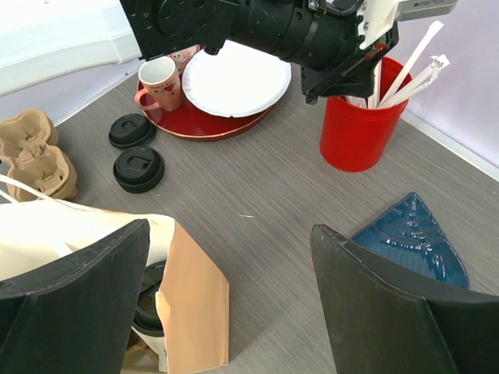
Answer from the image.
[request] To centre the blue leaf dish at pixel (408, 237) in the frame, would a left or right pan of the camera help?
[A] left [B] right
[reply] B
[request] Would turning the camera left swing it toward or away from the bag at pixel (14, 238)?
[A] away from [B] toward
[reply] B
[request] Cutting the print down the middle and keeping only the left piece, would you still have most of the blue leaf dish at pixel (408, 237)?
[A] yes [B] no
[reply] B
